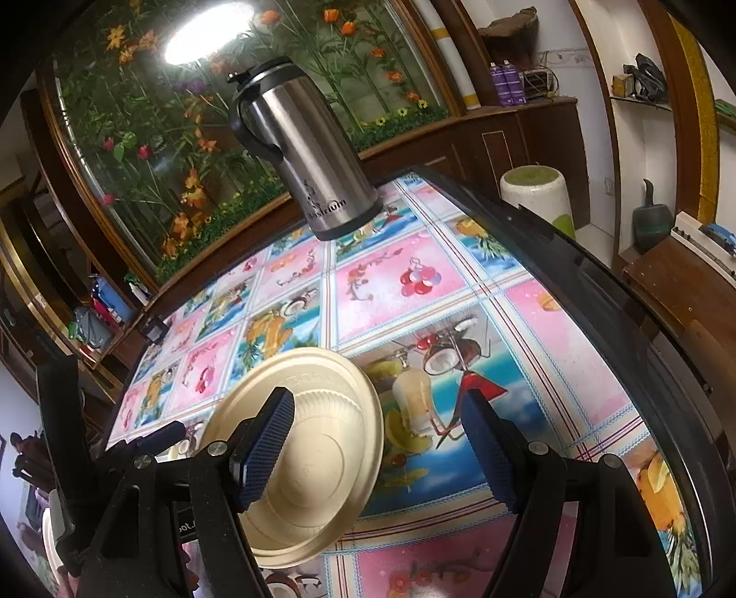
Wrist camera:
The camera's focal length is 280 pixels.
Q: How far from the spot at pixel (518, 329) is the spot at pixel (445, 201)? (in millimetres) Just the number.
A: 256
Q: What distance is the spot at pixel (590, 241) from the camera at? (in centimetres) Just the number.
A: 115.1
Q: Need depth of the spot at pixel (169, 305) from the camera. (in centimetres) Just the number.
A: 130.8
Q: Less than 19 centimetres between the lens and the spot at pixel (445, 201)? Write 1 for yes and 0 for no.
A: 0
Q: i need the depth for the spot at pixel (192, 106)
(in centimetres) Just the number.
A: 79.3
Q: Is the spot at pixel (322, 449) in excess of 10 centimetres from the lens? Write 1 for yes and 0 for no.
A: 1
